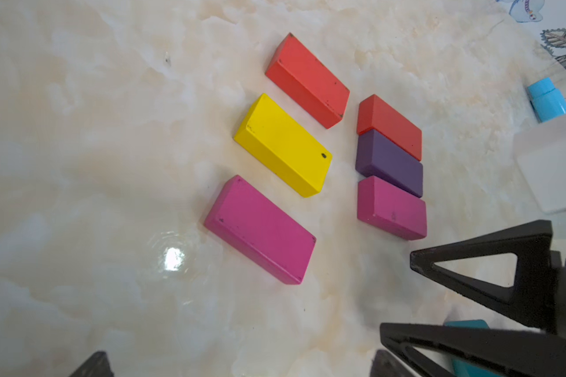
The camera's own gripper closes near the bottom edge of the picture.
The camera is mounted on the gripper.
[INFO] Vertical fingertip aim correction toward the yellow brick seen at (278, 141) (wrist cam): Up.
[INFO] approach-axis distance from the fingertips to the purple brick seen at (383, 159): 14 cm.
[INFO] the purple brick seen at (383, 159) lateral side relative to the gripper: Right.
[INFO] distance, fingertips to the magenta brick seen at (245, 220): 7 cm.
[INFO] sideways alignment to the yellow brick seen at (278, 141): Right 2 cm.
